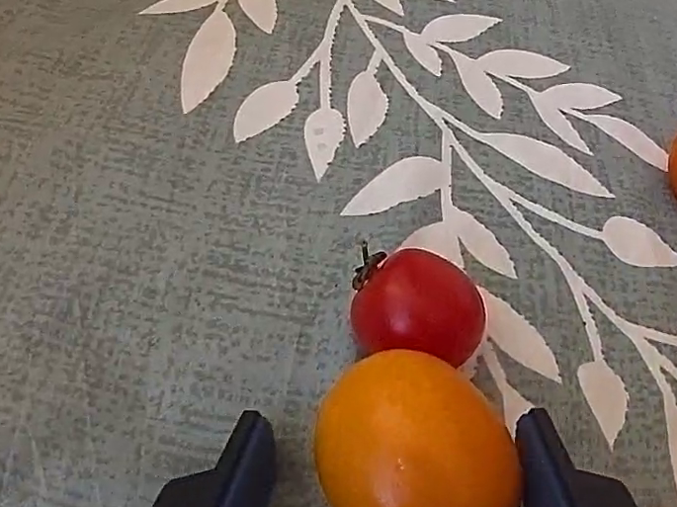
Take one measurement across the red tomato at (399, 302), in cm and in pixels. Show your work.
Physical size: about 3.0 cm
Endpoints: (351, 296), (487, 314)
Size in pixels = sqrt((487 - 351)^2 + (314 - 296)^2) = 137 px
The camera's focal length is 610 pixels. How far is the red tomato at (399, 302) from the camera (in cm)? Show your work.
Distance = focal length * physical size / size in pixels = 610 * 3.0 / 137 = 13.4 cm
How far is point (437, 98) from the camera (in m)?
0.20
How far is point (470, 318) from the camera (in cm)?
13.2
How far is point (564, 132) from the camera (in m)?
0.20
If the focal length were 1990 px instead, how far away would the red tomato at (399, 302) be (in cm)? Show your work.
Distance = focal length * physical size / size in pixels = 1990 * 3.0 / 137 = 43.6 cm
